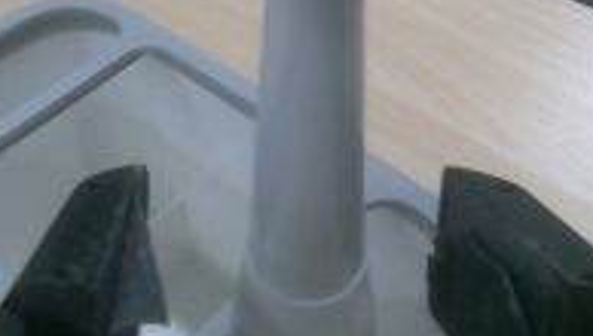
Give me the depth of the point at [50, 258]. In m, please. 0.074 m.
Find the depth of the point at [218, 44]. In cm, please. 34.8 cm.
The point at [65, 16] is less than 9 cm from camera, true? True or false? False.
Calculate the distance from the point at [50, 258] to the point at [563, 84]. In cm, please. 30.2 cm.
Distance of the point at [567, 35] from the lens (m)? 0.351 m.
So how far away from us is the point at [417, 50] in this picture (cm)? 34.4 cm.
